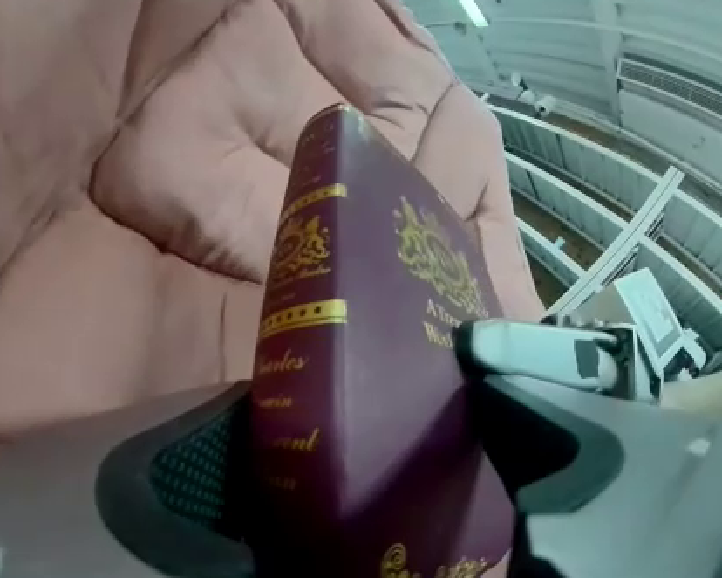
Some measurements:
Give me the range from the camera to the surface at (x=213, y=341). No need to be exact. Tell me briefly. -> Roughly 19 cm.
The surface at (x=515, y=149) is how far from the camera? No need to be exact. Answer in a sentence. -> Its depth is about 240 cm.
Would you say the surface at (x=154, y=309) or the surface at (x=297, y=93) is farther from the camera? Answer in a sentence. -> The surface at (x=297, y=93) is further.
